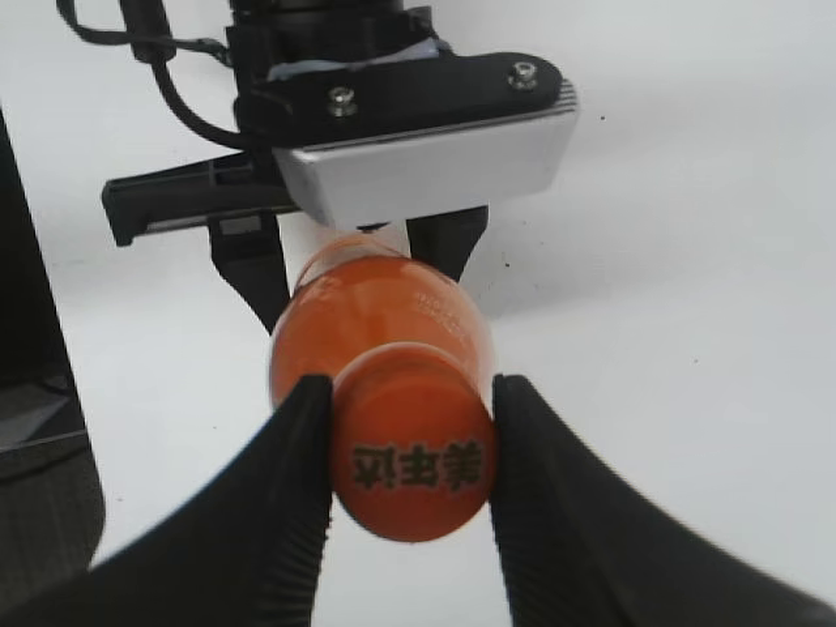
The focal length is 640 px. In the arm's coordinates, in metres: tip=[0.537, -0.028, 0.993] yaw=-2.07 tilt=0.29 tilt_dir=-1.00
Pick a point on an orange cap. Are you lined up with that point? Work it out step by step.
Orange cap: pixel (412, 459)
Going straight down, the gripper lands at: (415, 424)
Gap right in the picture ≈ -0.002 m
Gap up in the picture ≈ -0.002 m
Picture right, in the arm's axes = (cos(yaw), sin(yaw)) = (cos(-2.07), sin(-2.07)) = (-0.479, -0.878)
Picture up, in the arm's axes = (-sin(yaw), cos(yaw)) = (0.878, -0.479)
Move = gap right * picture right + gap up * picture up = -0.002 * (-0.479, -0.878) + (-0.002) * (0.878, -0.479) = (-0.001, 0.003) m
New position = tip + move = (0.537, -0.028) + (-0.001, 0.003) = (0.536, -0.025) m
Distance to move = sqrt((-0.001)^2 + 0.003^2) = 0.003 m
Lined up (within 0.02 m)? 0.003 < 0.02, so yes
